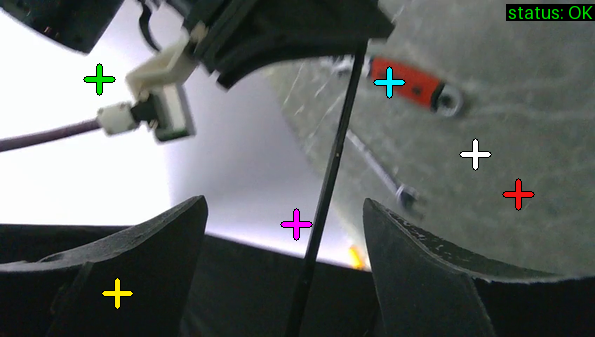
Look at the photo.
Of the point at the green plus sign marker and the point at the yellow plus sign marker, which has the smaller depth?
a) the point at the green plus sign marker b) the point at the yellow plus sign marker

b

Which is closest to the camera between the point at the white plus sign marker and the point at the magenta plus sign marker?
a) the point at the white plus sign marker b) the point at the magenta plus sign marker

a

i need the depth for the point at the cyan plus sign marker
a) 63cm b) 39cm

b

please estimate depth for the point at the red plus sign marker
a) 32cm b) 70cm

a

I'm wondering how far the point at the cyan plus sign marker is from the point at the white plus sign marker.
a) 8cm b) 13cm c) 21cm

b

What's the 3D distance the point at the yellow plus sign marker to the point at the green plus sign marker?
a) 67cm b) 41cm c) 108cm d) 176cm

a

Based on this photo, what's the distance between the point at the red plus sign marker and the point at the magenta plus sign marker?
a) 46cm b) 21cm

a

